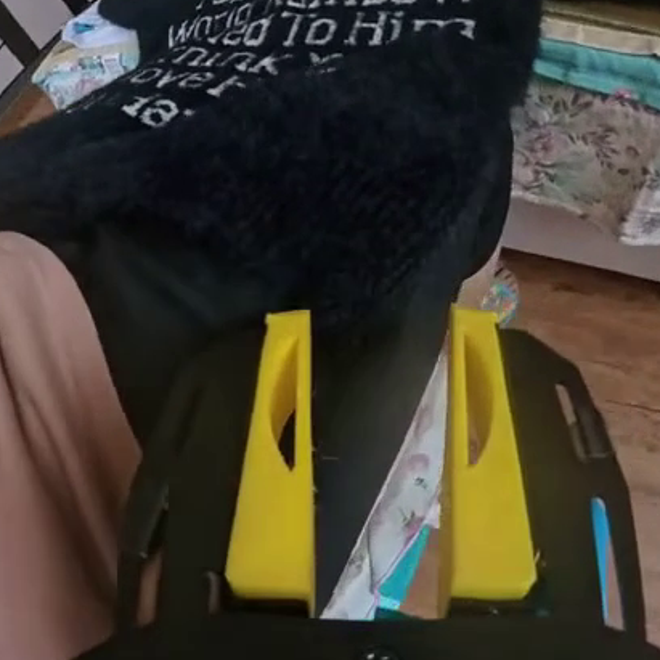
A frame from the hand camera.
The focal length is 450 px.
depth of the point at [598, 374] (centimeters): 82.7
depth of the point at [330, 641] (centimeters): 4.8
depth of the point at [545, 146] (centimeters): 56.1
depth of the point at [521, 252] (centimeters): 99.1
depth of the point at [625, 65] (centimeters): 38.4
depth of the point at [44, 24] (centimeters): 262.5
